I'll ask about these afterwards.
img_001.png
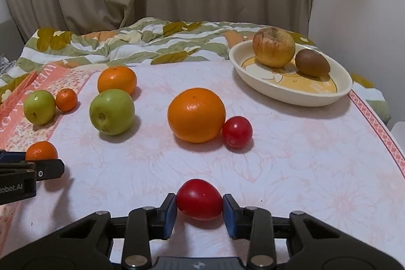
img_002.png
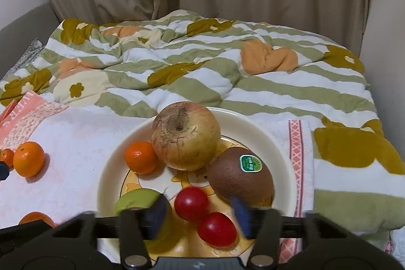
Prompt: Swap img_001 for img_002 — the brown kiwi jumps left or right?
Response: left

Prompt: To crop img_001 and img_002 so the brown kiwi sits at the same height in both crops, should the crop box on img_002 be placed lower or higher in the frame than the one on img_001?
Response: lower

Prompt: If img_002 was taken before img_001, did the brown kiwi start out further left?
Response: yes

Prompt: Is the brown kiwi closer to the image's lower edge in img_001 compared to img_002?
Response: no

